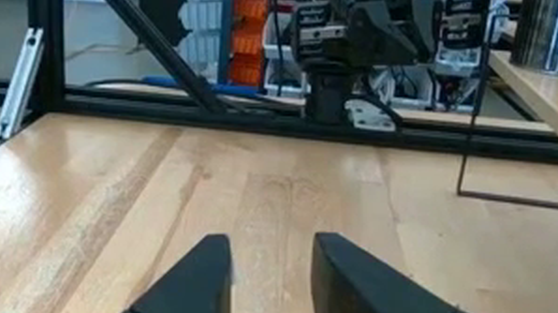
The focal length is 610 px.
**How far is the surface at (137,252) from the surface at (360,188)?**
25.4 centimeters

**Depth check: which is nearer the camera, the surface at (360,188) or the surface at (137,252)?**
The surface at (137,252)

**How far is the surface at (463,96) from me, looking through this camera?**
233.1 centimeters

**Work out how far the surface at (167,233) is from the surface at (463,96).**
201.2 centimeters

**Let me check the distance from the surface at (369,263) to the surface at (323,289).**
1.0 centimeters

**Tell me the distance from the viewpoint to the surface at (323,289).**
9.8 centimeters

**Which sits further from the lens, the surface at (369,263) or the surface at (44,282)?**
The surface at (44,282)

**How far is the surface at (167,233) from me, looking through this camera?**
49.4 centimeters

